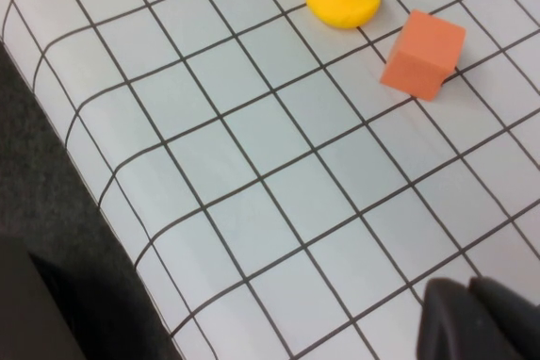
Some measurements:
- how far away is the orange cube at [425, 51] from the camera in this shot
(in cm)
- 35.2cm.
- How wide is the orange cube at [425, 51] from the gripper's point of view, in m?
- 0.039m.
